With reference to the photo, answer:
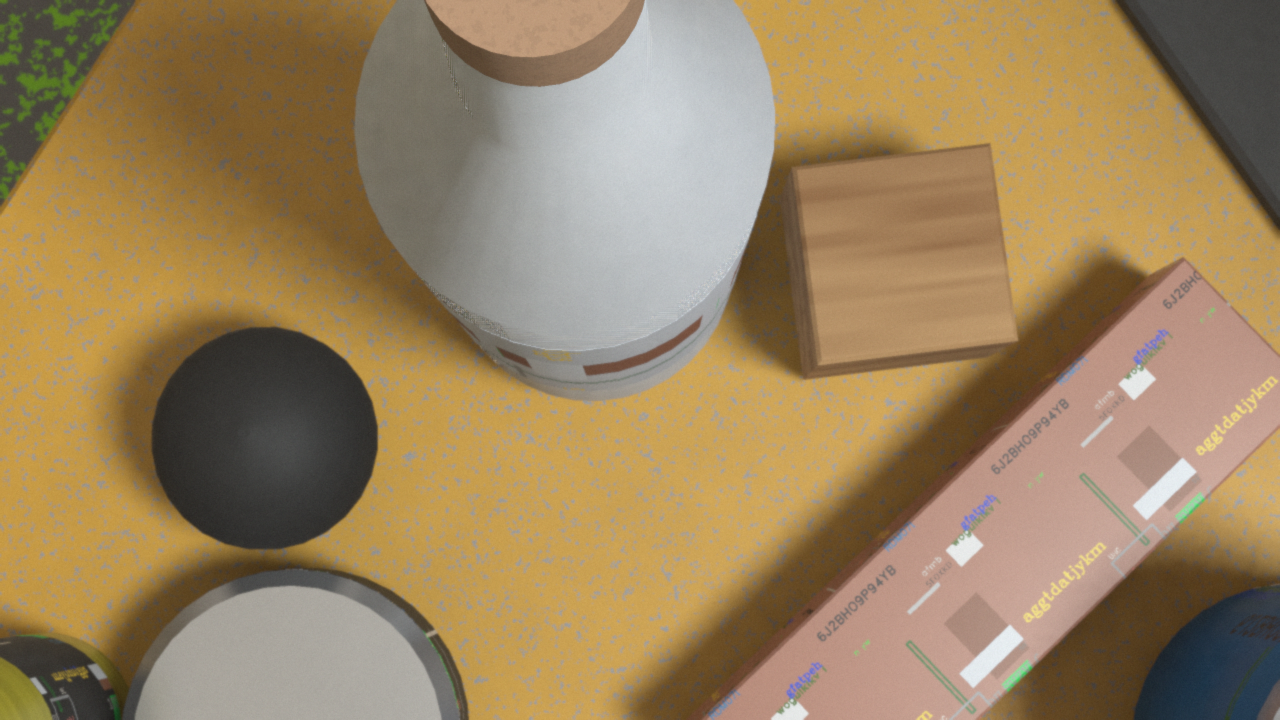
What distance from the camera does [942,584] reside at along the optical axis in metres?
0.516

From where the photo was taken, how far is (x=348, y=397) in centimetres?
51.6

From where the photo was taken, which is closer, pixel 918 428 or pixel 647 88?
pixel 647 88

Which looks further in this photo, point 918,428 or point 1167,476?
point 918,428

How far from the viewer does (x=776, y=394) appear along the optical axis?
55.8cm

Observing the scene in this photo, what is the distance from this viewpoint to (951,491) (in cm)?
51.8

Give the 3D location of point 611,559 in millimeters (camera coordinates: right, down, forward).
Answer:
(-8, 53, 554)

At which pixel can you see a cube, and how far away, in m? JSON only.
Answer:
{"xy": [897, 261], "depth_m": 0.511}

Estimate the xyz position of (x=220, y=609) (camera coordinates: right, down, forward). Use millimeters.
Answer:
(-104, 62, 518)

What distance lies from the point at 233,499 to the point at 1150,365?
229mm

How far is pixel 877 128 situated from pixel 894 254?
0.211ft

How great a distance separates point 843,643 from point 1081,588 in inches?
2.39

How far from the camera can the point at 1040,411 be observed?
520mm

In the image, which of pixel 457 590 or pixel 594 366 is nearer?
pixel 594 366

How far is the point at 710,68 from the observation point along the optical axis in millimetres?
347

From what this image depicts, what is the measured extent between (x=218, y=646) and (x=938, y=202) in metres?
0.209

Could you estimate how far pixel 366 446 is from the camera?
51.9 cm

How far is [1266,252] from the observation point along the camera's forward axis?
56.0cm
